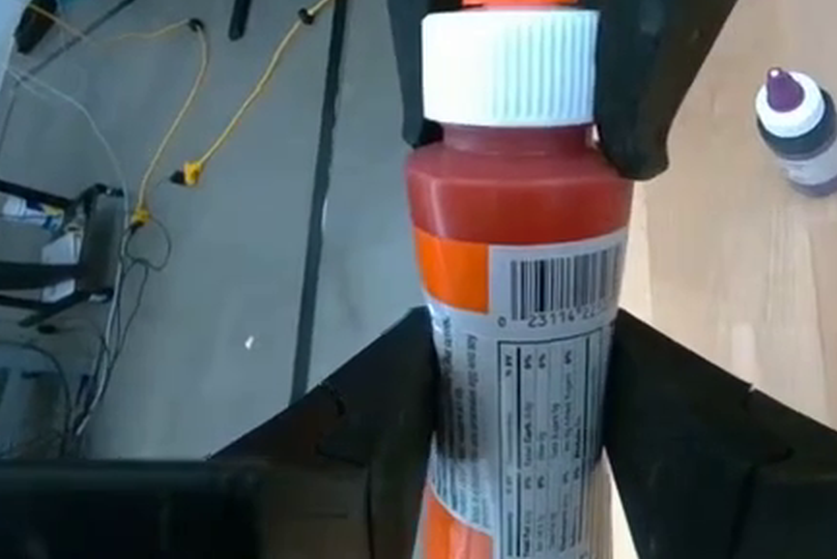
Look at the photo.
> Longest visible extent of the white cap at (507, 57) (m)?
Probably 0.025 metres.
> what depth is the white cap at (507, 57) at
(in m)
Estimated at 0.084 metres.
> Please tell me whether the small bottle at (795, 109) or the barcode-labelled orange bottle at (520, 196) is farther from the camera.
It's the small bottle.
> How wide does the hand have to open to take the white cap at (507, 57) (m)?
It's about 0.015 metres across.
